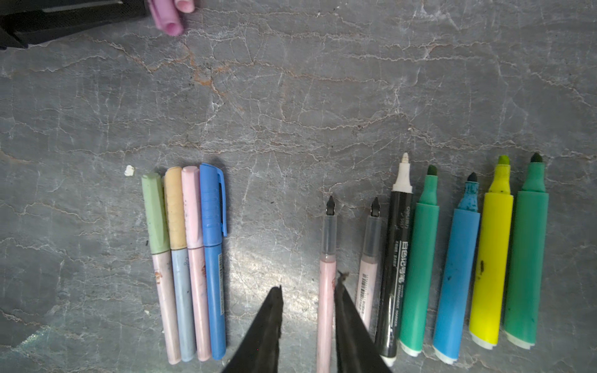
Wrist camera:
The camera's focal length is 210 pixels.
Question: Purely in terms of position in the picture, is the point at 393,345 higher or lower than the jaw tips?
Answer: In the picture, the point at 393,345 appears lower than the jaw tips.

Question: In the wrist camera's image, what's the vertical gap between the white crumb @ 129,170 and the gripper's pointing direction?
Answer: Moving 1.5 centimetres up aligns it.

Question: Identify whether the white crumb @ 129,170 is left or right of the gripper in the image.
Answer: I'm going with left.

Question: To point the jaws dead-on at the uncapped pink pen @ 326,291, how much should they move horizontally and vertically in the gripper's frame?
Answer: The gripper should go 1.6 centimetres right and 4.8 centimetres down.

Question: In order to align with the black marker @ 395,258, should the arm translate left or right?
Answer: Right, as far as I can tell.

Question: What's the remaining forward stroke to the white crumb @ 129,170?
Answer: Estimated 9.8 centimetres.

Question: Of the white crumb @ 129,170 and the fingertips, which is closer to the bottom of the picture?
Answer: The fingertips are nearer the bottom of the picture than the white crumb @ 129,170.

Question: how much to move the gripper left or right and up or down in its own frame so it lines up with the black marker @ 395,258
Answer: To center the black marker @ 395,258 on the tool axis, the gripper moves 6.3 centimetres right and 2.2 centimetres down.

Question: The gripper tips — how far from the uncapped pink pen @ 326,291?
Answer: Something like 6.5 centimetres.

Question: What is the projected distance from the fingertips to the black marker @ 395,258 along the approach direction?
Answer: 4.4 centimetres.

